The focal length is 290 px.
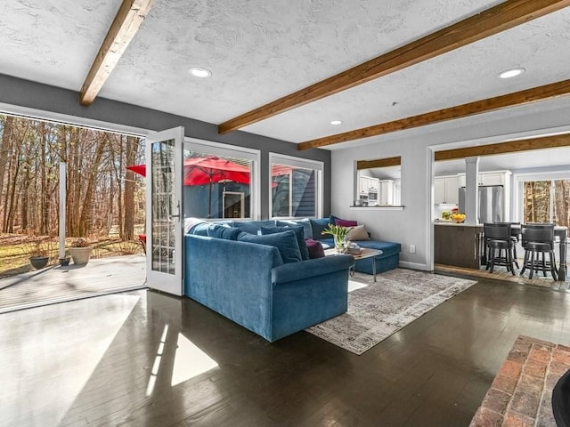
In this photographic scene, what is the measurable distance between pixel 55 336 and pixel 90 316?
0.49m

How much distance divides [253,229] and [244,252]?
1976 millimetres

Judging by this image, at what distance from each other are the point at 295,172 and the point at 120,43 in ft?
14.9

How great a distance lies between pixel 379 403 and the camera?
169cm

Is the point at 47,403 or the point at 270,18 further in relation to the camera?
the point at 270,18

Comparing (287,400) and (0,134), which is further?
(0,134)

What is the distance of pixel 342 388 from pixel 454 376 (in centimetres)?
79

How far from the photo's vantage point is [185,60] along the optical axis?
274cm

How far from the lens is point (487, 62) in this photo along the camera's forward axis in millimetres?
2750

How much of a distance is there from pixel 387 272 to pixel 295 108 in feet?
10.3

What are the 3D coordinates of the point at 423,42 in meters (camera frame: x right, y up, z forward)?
(1.12, 1.38, 2.36)

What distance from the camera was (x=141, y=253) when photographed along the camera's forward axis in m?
7.11

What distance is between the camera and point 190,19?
2131mm

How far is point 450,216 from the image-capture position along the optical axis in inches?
263

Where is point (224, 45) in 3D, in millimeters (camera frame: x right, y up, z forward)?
(-511, 1426, 2484)

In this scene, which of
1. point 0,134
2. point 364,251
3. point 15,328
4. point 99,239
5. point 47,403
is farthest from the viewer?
point 99,239

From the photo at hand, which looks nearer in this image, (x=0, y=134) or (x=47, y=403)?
(x=47, y=403)

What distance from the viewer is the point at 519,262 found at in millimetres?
6160

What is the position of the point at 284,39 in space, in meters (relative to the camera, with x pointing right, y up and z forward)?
(0.00, 1.42, 2.38)

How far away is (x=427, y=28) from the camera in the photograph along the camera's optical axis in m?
2.22

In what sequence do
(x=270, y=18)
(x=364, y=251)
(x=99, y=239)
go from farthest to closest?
(x=99, y=239)
(x=364, y=251)
(x=270, y=18)

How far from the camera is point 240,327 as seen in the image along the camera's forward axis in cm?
276

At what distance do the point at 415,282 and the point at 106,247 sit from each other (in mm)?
6457
